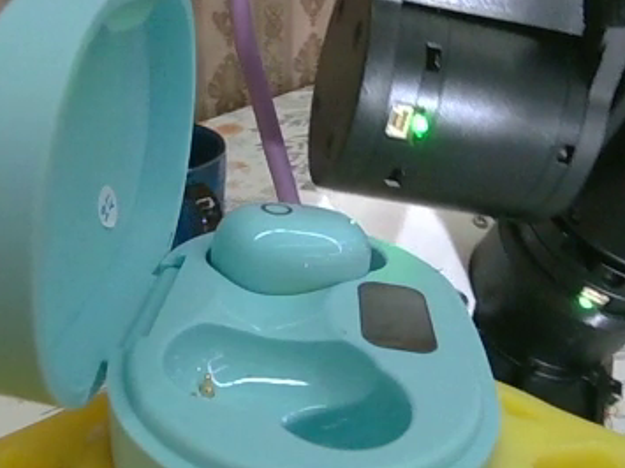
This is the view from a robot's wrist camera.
- If the lid were pulled directly toward the earbud located at (277, 248), would it move to the left or right in the image?
(A) left
(B) right
- (B)
- If a scanner read the photo column by column starting from the left, which would it reach first: the earbud located at (277, 248) or the lid?
(A) the earbud
(B) the lid
- (B)
